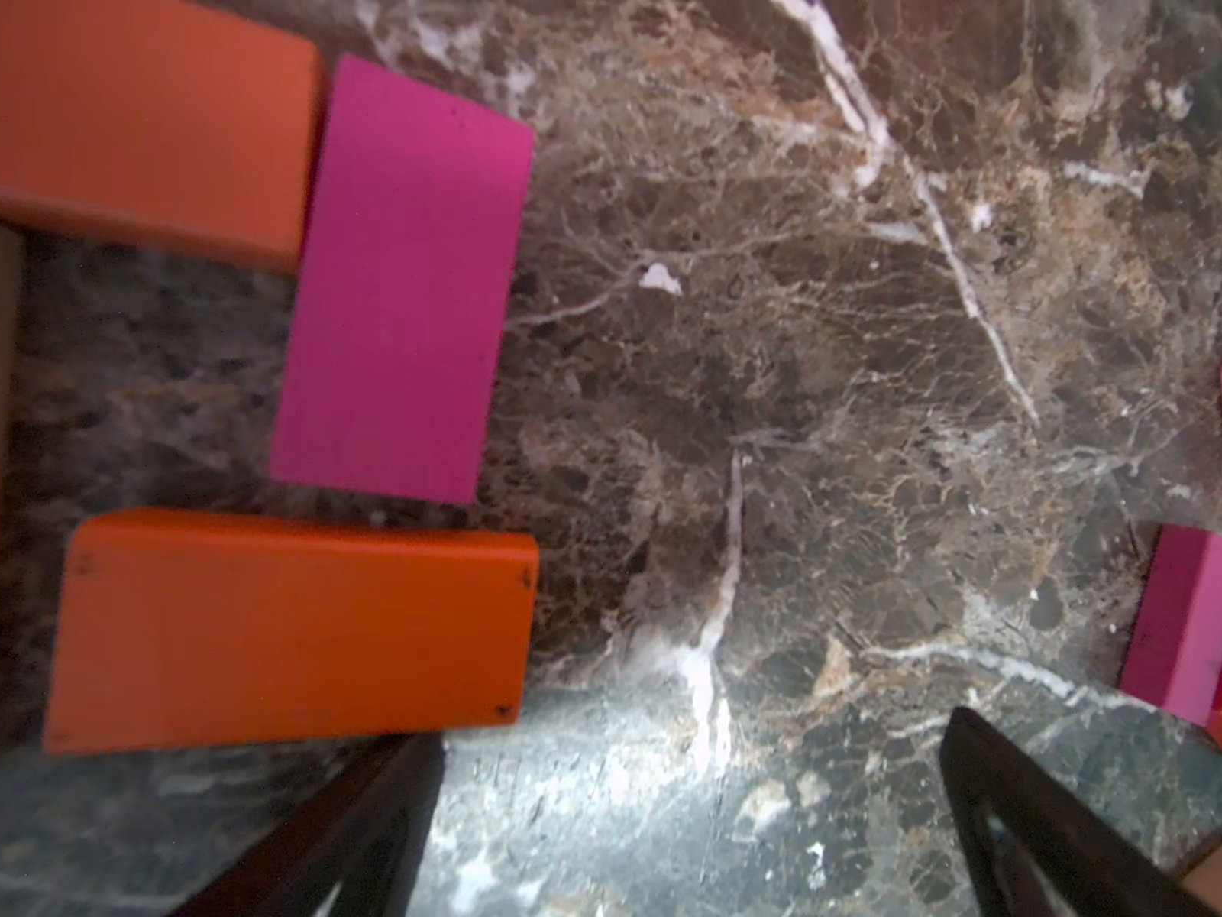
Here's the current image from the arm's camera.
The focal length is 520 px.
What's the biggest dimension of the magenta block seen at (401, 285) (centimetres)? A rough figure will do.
About 6 cm

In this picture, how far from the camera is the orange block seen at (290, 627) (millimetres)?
About 75 mm

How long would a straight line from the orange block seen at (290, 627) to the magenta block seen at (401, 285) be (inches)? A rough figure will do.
About 2 in

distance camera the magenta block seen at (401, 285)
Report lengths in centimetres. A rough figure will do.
About 8 cm

